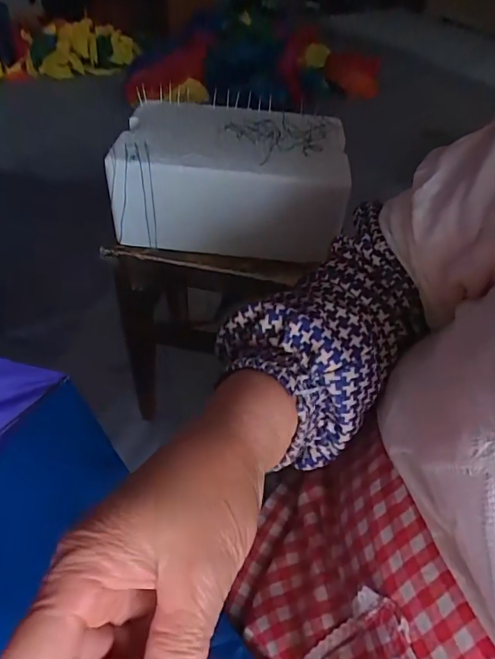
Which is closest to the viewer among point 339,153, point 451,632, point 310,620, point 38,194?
point 451,632

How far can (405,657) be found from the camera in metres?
0.21

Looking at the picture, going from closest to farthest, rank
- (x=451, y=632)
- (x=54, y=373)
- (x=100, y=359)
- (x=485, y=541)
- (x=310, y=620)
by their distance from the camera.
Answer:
1. (x=485, y=541)
2. (x=451, y=632)
3. (x=310, y=620)
4. (x=54, y=373)
5. (x=100, y=359)

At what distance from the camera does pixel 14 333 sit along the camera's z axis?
41.29 inches

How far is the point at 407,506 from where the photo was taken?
24.3 cm

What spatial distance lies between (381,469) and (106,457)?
18.7 cm

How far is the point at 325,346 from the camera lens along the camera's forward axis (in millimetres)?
249

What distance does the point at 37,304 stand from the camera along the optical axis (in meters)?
1.50

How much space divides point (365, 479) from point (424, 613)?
0.07 metres

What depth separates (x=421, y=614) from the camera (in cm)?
21.4

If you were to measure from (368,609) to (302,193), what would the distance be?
0.45m

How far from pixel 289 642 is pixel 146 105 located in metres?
0.65

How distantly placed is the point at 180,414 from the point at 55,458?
0.62m

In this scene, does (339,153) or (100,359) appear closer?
(339,153)

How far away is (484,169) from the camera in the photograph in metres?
0.23

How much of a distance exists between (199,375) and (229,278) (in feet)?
0.81

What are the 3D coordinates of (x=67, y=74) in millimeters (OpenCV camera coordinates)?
(-797, -1130, 2057)

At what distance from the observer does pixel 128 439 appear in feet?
2.96

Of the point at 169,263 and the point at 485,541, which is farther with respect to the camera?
the point at 169,263

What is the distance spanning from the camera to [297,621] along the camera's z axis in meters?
0.28

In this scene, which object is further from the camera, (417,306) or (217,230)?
(217,230)

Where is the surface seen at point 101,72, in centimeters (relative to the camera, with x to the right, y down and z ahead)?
(-62.9, -110.6, 200.4)

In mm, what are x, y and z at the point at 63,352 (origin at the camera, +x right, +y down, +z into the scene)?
(-418, 51, 1056)
